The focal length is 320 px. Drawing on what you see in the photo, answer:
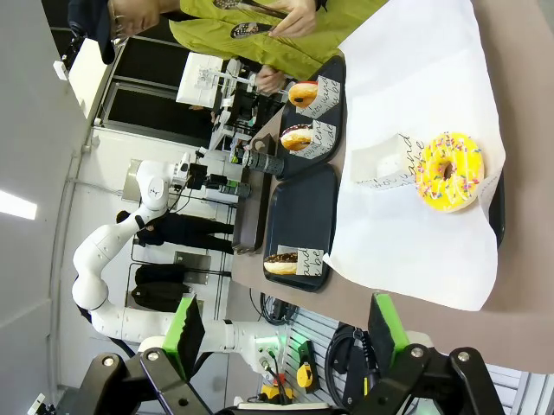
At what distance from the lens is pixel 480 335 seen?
0.804 feet

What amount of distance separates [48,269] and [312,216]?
137.92 inches

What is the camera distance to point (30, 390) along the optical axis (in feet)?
7.415

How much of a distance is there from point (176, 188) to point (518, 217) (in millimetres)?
963

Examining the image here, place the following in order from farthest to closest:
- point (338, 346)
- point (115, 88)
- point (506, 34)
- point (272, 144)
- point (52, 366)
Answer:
point (115, 88) → point (52, 366) → point (272, 144) → point (338, 346) → point (506, 34)

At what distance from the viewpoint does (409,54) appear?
37.0 cm

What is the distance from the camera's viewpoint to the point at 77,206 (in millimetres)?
3522

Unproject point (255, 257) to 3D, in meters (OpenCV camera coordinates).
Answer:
(-0.046, 0.112, 0.878)

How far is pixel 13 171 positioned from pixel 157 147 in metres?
2.215

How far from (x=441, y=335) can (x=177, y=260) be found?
3.831 metres

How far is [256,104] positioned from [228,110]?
0.291 m

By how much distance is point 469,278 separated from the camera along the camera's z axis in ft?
0.846

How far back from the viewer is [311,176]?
2.095ft

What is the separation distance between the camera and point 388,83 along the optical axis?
0.409 m

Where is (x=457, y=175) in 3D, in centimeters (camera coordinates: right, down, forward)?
(17.2, -3.9, 25.8)

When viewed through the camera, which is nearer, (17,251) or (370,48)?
(370,48)

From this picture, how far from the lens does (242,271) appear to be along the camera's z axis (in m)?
0.968

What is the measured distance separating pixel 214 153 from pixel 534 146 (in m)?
4.185

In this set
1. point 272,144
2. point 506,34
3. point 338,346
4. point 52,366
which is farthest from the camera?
point 52,366

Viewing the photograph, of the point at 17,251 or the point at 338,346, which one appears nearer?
the point at 338,346

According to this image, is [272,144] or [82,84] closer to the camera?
[272,144]

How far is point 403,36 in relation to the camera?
0.373 m

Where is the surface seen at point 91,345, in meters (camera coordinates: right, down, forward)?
(-2.351, 1.666, 3.403)
